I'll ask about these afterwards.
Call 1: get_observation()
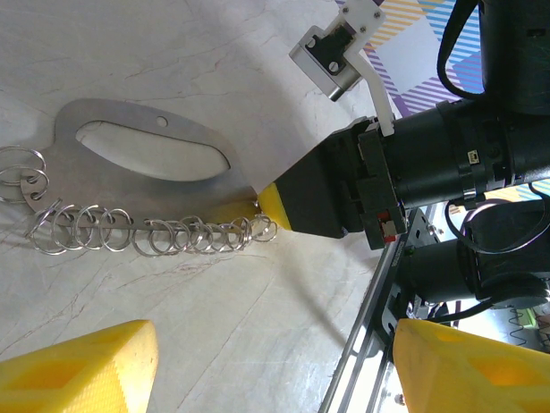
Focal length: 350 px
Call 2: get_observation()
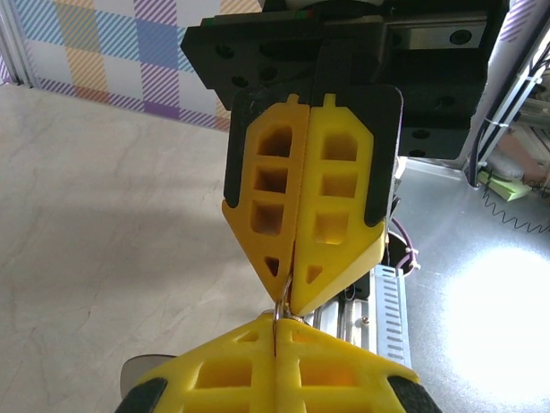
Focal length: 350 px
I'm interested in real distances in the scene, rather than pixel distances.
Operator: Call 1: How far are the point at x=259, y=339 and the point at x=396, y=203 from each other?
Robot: ~126 millimeters.
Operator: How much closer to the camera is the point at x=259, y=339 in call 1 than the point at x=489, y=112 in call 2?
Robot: 438 millimeters.
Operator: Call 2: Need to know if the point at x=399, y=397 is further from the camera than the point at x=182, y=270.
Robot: No.
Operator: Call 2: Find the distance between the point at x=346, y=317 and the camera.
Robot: ~443 millimeters.
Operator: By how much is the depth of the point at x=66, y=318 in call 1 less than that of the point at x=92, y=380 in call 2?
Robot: 185 millimeters.
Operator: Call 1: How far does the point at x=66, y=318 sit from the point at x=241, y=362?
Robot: ~106 millimeters.
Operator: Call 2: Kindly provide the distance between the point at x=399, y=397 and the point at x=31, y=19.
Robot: ~976 millimeters.
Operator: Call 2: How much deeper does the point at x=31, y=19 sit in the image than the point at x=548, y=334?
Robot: ~277 millimeters.
